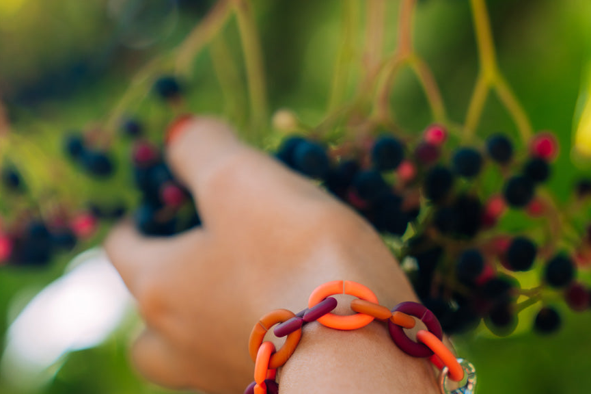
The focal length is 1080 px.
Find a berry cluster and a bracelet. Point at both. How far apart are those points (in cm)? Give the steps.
Berry cluster: pixel (474, 222), depth: about 43.8 cm
Bracelet: pixel (356, 321), depth: about 33.2 cm
Offset across the image: about 6.4 cm
Depth offset = 43.8 - 33.2 = 10.6 cm
Straight-line distance = sqrt(offset across the image^2 + depth offset^2) = sqrt(6.4^2 + 10.6^2) = 12.4 cm
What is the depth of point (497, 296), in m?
0.429
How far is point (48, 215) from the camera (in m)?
0.560
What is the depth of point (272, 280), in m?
0.395
